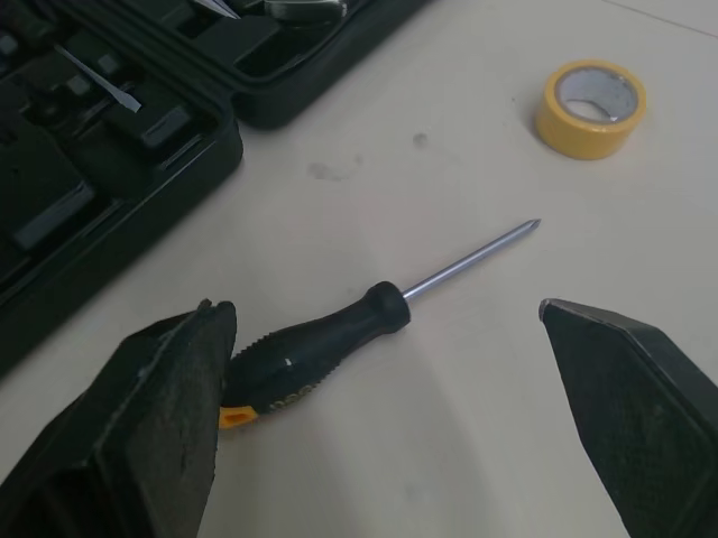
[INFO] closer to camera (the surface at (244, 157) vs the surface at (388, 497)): surface at (388, 497)
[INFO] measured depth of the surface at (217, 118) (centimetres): 20
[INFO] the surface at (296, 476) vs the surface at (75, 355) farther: surface at (75, 355)
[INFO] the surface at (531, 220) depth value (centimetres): 18
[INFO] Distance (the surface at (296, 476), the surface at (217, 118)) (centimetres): 15
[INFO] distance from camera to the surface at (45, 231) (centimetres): 19
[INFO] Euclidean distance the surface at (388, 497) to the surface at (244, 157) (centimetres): 16
